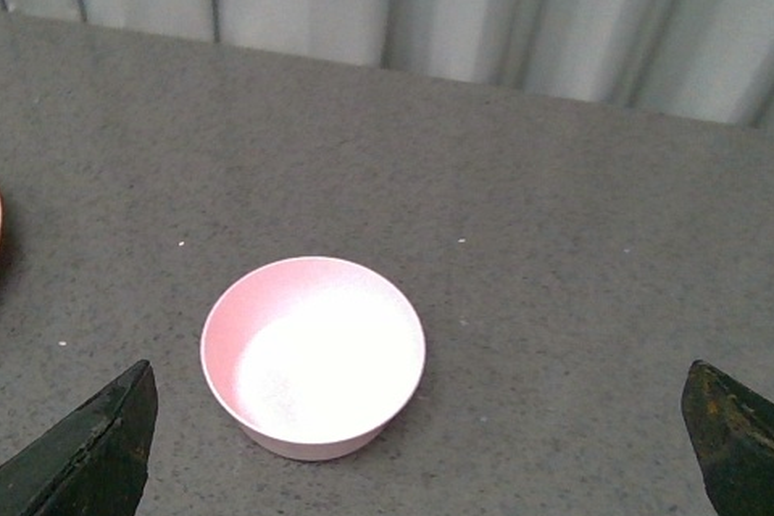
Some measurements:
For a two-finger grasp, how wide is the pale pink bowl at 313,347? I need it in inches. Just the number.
4.6
